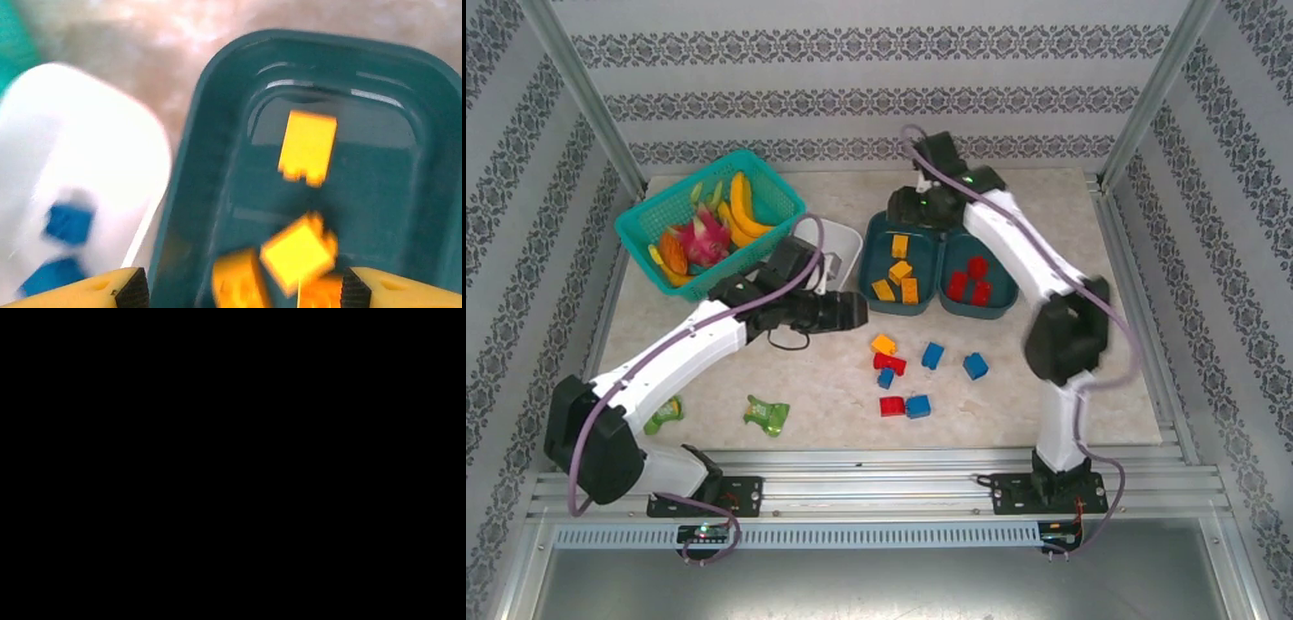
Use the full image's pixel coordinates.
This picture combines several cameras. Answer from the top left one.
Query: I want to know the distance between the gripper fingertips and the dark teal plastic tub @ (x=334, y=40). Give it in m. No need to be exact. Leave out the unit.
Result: 0.16
